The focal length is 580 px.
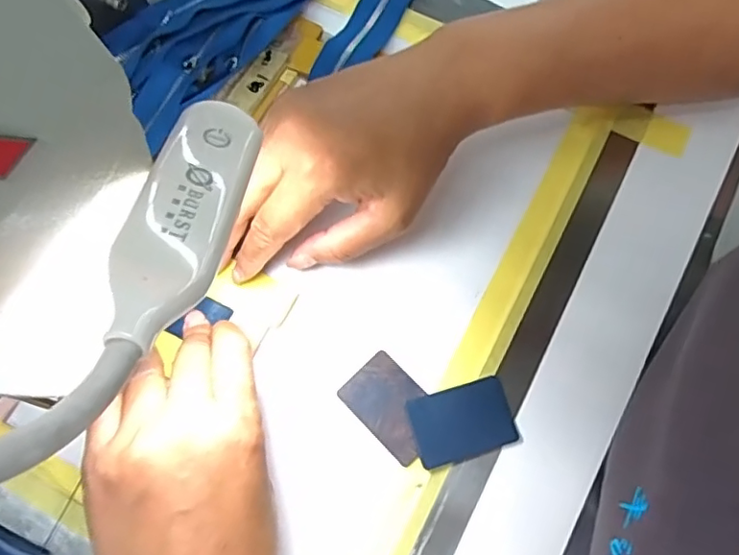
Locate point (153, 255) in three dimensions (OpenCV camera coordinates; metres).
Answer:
(-0.058, -0.006, 0.155)

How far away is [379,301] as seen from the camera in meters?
0.320

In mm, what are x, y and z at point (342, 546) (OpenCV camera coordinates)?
(-13, 129, 276)

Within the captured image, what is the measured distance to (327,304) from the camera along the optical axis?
1.046 feet

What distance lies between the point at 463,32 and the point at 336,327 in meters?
0.165

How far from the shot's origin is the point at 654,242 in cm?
32.9

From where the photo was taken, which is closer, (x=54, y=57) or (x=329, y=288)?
(x=54, y=57)

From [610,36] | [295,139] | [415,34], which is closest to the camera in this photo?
[295,139]

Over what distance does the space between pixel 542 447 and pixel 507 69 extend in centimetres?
18.8

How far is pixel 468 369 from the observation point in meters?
0.307

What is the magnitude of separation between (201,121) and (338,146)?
75 mm

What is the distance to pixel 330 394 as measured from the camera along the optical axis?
30.0 centimetres

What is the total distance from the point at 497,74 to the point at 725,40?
12.1 cm

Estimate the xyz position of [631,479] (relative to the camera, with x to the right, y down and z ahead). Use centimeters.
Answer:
(10.3, 8.0, 22.8)

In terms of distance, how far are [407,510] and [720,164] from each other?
0.272 metres

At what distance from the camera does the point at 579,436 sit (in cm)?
29.2

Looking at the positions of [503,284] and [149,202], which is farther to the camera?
[503,284]

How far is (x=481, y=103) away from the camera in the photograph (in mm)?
282

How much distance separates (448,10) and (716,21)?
0.540ft

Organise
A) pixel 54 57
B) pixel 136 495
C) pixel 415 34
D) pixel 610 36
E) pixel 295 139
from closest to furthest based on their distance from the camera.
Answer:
pixel 54 57 → pixel 136 495 → pixel 295 139 → pixel 610 36 → pixel 415 34

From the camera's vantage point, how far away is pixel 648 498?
0.208 meters

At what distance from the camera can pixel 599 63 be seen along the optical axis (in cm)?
29.0

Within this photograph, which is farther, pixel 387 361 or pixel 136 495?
pixel 387 361
